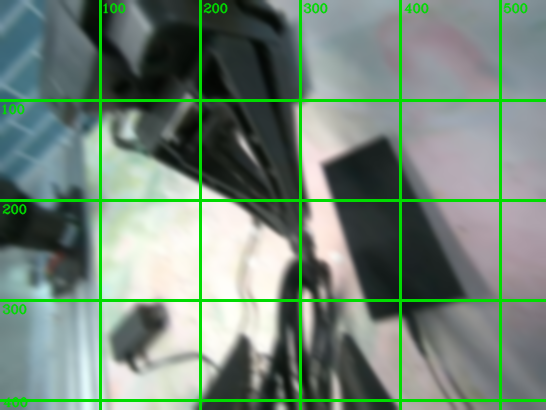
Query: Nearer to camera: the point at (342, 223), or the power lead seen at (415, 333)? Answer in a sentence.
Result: I'd say the power lead seen at (415, 333).
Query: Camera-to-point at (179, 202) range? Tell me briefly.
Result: 34.7 cm, roughly.
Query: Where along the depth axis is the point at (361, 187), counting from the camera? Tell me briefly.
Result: Depth: 20.4 cm.
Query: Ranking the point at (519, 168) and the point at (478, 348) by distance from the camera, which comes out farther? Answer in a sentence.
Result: My answer is the point at (519, 168).
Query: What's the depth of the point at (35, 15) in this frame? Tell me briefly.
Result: Approximately 49.4 cm.
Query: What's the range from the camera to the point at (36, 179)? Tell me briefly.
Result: Roughly 61.1 cm from the viewpoint.
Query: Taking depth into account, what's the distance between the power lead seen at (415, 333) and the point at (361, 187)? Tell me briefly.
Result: approx 11.5 cm
